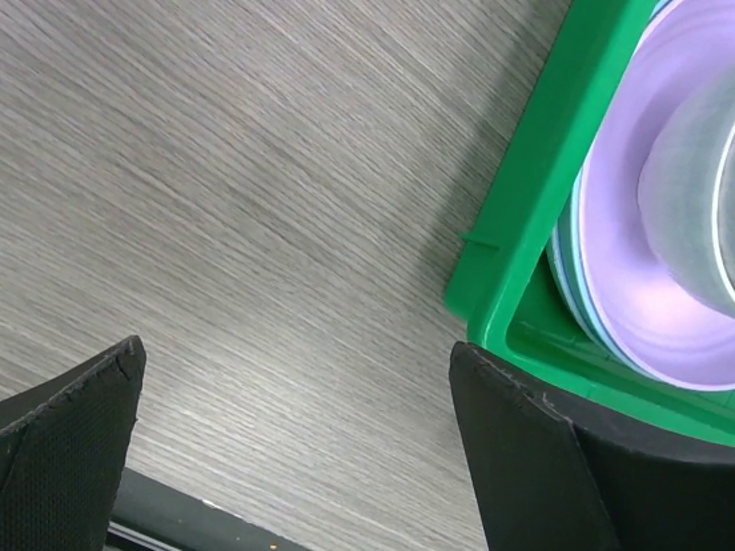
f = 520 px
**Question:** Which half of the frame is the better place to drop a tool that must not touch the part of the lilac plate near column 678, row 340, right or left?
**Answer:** left

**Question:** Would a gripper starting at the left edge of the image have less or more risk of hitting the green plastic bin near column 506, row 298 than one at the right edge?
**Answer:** less

